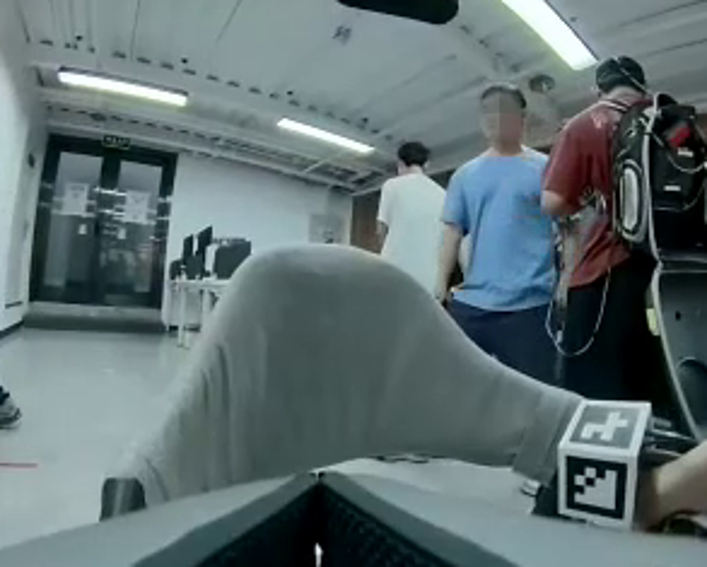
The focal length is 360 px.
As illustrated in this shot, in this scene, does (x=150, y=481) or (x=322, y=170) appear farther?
(x=322, y=170)

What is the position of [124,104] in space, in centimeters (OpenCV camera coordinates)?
(-269.2, -218.7, 358.3)

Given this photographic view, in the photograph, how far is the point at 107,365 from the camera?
8.515 feet

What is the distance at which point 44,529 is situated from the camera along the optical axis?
0.706 meters

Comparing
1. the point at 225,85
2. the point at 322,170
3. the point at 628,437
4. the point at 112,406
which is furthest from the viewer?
the point at 322,170

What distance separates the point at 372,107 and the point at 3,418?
4.460 metres

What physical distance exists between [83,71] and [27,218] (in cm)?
233.4

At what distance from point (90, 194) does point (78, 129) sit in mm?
906

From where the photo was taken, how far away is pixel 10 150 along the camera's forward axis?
8.546 ft

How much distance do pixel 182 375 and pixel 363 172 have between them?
17.540ft

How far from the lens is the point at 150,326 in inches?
172.39

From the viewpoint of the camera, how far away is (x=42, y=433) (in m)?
1.251

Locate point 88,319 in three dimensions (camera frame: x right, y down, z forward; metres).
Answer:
(-3.454, 0.468, 3.985)

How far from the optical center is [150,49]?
284.9 cm

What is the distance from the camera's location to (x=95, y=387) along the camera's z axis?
2042 millimetres

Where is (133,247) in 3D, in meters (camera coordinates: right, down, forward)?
(-2.890, -0.498, 4.260)

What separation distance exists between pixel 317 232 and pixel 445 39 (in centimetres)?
346.7

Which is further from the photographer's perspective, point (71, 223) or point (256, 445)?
point (71, 223)

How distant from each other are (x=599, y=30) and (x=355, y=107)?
2.706 m

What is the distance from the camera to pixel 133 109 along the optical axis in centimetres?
366.5

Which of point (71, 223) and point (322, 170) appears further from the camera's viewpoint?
point (322, 170)

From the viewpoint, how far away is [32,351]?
2611mm

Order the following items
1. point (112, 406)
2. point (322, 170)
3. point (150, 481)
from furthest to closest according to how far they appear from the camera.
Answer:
1. point (322, 170)
2. point (112, 406)
3. point (150, 481)
